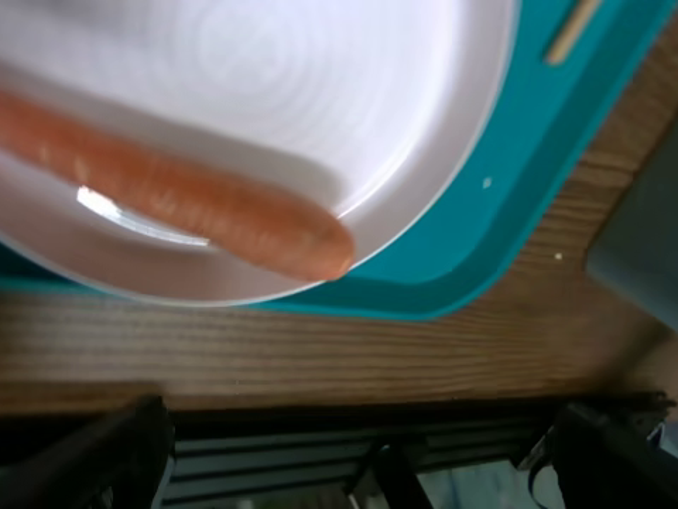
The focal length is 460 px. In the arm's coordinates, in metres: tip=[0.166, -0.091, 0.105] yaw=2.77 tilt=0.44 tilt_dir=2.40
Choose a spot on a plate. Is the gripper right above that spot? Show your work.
Plate: pixel (319, 94)
Where the gripper would land: (260, 220)
Gap right in the picture: about 0.032 m
Gap up in the picture: about 0.034 m
Picture right, in the arm's axes = (cos(yaw), sin(yaw)) = (cos(2.77), sin(2.77)) = (-0.932, 0.363)
Picture up, in the arm's axes = (-sin(yaw), cos(yaw)) = (-0.363, -0.932)
Move = gap right * picture right + gap up * picture up = 0.032 * (-0.932, 0.363) + 0.034 * (-0.363, -0.932) = (-0.042, -0.020) m
New position = tip + move = (0.166, -0.091) + (-0.042, -0.020) = (0.124, -0.111) m
Length of the move = sqrt((-0.042)^2 + (-0.020)^2) = 0.047 m
Lined up (within 0.02 m)? 0.047 >= 0.02, so no
